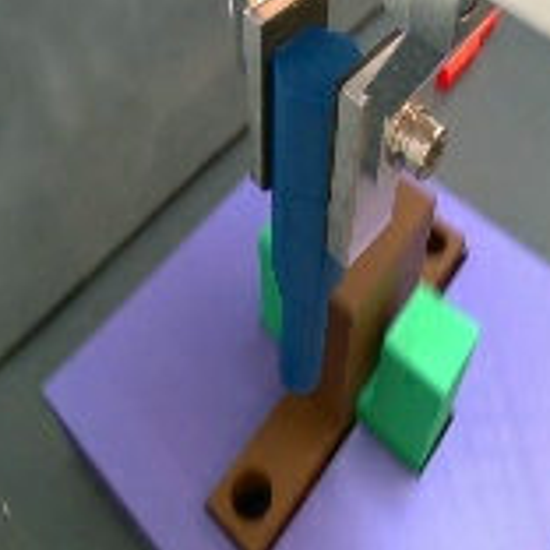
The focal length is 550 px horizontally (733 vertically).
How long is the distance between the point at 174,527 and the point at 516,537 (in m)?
0.154

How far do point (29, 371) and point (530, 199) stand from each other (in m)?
0.367

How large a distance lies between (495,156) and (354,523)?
0.927 ft

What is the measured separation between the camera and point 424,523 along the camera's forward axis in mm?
246

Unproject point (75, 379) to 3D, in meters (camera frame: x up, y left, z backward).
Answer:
(-0.041, 0.103, -0.287)

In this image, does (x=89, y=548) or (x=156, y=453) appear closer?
(x=156, y=453)

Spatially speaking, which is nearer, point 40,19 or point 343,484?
point 343,484

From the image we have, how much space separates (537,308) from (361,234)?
209mm

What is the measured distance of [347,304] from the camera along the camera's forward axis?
20.6 cm

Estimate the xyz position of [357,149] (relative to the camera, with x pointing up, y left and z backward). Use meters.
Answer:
(0.020, -0.017, -0.116)

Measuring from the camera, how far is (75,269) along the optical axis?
37.8 cm

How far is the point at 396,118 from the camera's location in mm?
114

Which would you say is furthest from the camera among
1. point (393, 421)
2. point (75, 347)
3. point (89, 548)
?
point (75, 347)

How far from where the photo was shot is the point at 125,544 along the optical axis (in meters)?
0.298

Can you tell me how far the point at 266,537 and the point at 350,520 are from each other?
40 mm

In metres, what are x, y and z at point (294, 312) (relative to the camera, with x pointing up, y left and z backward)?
(-0.008, -0.006, -0.167)

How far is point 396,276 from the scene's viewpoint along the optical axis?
0.229m

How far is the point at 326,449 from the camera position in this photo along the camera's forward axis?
0.255 meters

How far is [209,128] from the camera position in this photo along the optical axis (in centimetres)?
43.4

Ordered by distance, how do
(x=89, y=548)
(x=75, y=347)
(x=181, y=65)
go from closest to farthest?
(x=89, y=548)
(x=75, y=347)
(x=181, y=65)

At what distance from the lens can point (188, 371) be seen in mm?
287

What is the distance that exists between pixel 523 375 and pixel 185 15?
1.002 ft
